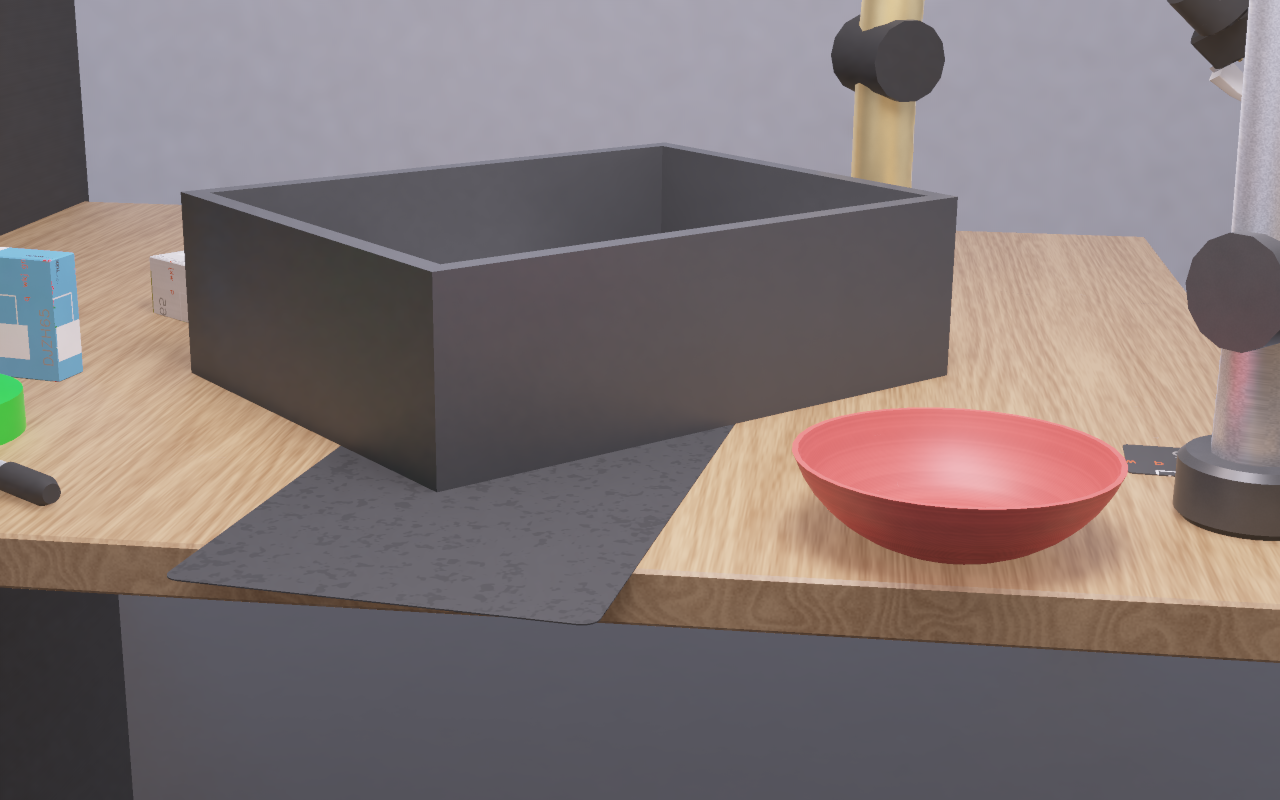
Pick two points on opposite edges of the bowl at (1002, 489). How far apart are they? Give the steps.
Real span ~ 14.5 cm
Edge pixels: (803, 475), (1112, 497)
Span in the image = sqrt((1112 - 803)**2 + (497 - 475)**2) = 310 px
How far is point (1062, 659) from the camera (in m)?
2.414
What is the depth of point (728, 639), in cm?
246.5
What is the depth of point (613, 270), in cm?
100.6
